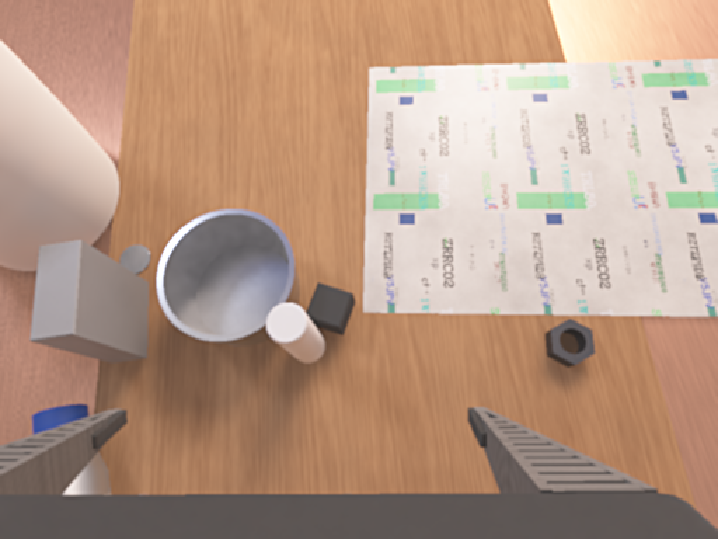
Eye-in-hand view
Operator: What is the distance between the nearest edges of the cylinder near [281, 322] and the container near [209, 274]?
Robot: 0.2 in
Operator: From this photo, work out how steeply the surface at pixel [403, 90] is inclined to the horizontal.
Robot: 0 degrees
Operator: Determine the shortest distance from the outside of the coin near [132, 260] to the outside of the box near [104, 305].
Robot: 0.3 in
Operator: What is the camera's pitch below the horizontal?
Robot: 70 degrees
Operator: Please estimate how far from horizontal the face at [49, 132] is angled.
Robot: 89 degrees
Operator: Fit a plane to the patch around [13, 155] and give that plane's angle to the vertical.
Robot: 1 degree
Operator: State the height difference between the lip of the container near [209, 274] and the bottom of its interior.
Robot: 1.7 in
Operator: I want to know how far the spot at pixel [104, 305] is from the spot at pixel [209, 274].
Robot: 2.9 in
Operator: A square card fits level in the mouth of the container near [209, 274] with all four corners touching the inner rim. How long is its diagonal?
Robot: 3.2 in
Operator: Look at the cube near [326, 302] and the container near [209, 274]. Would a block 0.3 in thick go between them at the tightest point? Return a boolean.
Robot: true
